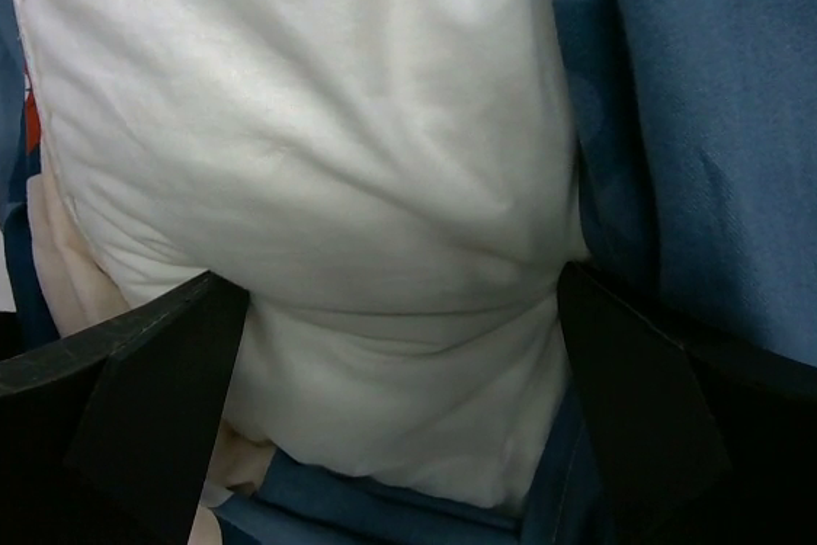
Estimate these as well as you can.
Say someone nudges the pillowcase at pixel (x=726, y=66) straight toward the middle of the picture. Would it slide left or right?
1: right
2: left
2
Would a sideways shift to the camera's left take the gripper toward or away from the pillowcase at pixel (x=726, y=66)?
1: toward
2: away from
2
